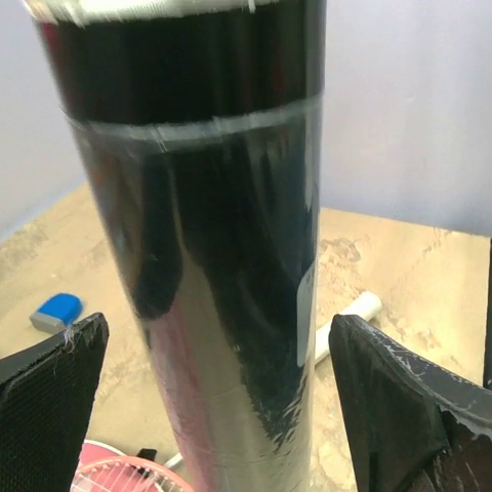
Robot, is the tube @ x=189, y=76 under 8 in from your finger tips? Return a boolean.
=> true
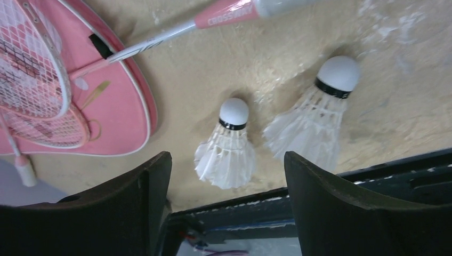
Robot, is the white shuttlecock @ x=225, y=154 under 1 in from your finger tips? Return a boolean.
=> false
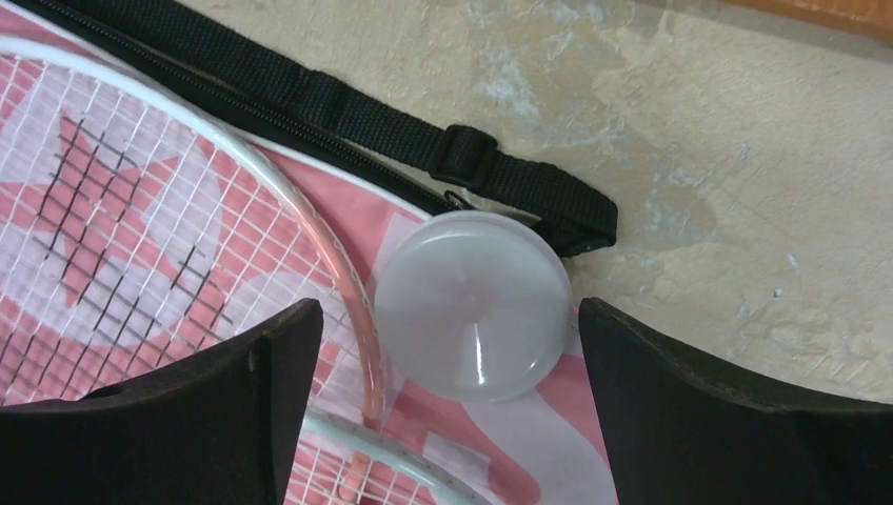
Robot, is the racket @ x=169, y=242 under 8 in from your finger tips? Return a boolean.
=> true
